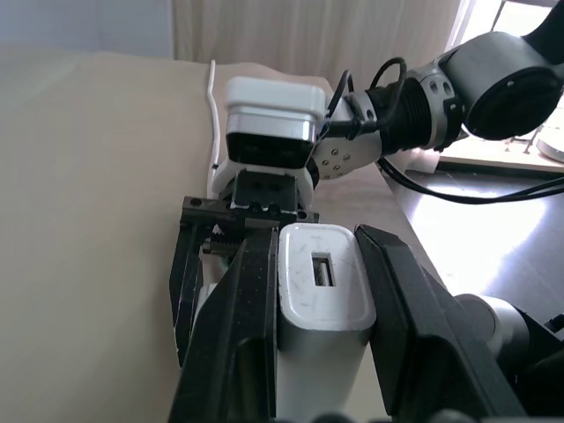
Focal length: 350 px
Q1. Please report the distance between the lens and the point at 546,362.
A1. Close to 11.7 in.

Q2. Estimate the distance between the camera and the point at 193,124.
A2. Depth: 16.8 in.

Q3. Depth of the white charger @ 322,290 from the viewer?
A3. The depth is 3.2 in.

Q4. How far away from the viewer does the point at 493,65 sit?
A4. Close to 9.4 in.

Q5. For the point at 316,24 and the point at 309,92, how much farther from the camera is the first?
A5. I'd say 44.2 in.

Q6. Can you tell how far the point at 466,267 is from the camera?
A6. 50.6 in, roughly.

